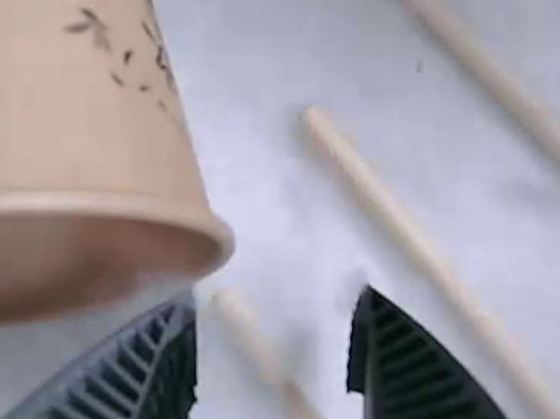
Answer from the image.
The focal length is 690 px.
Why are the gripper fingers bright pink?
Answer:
They're black, not pink.
Does the chopstick at (x=286, y=398) lie beyond 7 centimetres of the camera? Return a boolean.
Answer:
true
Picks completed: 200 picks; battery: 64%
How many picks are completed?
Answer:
200 picks have been completed.
If you stretched a string from the chopstick at (x=286, y=398) straight to the spot at (x=500, y=88), how long would it be? Reply in plain English.
Answer:
My estimate is 8 centimetres.
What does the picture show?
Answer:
A gripper's two dark ribbed fingers are over a pale surface with a tan paper cup and several thin wooden sticks.
What is the distance between the camera and the spot at (x=500, y=88)? Reply in plain English.
Answer:
Maybe 15 centimetres.
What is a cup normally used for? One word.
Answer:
Drinking
